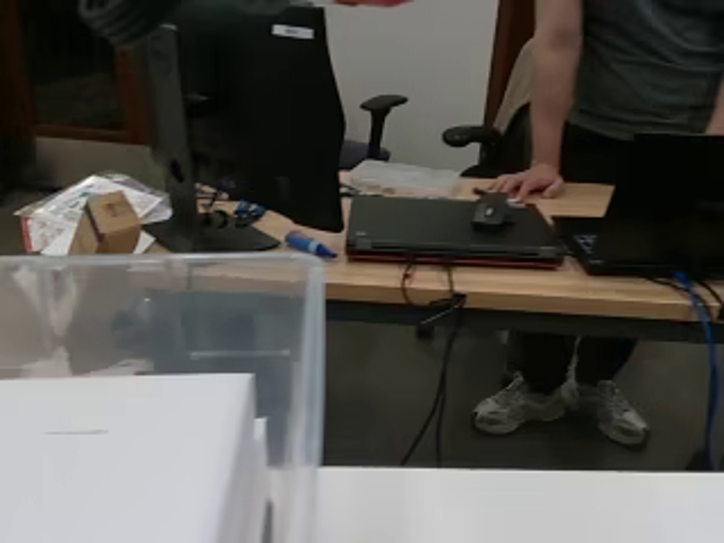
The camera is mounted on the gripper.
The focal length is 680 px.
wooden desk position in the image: (476, 281)
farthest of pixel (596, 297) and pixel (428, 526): pixel (596, 297)
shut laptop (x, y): (453, 231)
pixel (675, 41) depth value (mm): 1378
